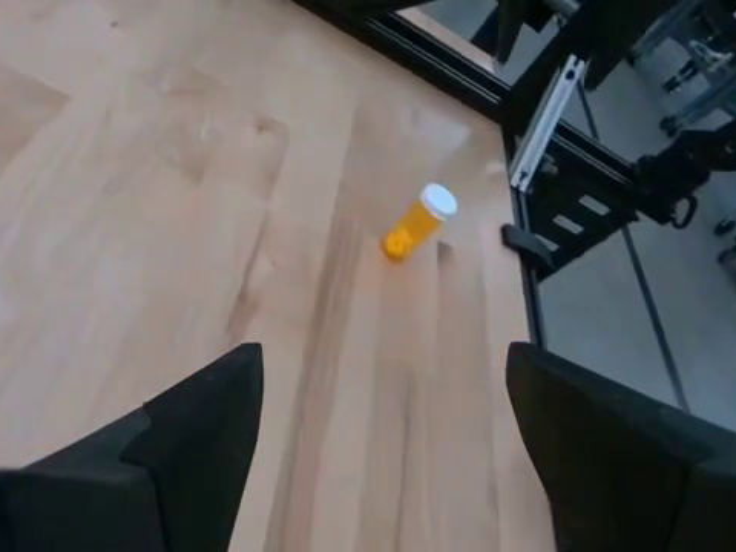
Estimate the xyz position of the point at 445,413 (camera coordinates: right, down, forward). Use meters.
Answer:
(0.049, 0.087, 0.318)

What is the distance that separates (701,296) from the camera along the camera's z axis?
2.78m

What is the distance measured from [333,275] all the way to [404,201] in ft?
0.39

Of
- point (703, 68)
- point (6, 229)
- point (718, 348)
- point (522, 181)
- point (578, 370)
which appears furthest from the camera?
point (703, 68)

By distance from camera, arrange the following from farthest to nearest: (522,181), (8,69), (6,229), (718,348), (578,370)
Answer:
(718,348) → (522,181) → (8,69) → (6,229) → (578,370)

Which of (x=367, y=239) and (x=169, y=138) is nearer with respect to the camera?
(x=169, y=138)

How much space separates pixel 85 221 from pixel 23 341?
76 millimetres

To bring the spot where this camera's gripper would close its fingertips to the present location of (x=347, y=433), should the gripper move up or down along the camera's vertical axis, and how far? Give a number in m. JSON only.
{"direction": "down", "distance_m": 0.067}

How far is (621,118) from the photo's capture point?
375.8cm

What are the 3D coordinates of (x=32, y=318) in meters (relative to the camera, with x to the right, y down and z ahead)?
(-0.157, 0.020, 0.222)

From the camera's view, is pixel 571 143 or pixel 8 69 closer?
pixel 8 69

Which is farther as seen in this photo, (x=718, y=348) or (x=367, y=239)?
(x=718, y=348)

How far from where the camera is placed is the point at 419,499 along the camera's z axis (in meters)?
0.28

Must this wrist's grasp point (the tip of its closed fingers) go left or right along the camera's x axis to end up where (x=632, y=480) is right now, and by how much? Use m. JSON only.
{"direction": "right", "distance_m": 0.032}

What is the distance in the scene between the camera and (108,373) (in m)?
0.23

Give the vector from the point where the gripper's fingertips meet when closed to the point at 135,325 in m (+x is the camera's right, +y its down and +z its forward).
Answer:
(-0.123, 0.005, 0.136)

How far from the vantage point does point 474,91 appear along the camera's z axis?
0.58 m

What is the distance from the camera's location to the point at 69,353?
0.22m

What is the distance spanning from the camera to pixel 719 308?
2818mm

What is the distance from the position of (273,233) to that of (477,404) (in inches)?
7.00

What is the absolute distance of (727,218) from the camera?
360.0 cm

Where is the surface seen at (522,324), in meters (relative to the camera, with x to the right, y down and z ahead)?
(0.125, 0.039, 0.411)

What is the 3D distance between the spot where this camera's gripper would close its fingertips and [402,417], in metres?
0.20

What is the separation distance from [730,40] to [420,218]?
5.34 meters

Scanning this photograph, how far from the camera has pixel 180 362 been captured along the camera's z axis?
0.810 ft

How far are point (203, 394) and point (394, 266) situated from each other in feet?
0.98

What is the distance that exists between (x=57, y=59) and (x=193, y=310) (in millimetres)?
200
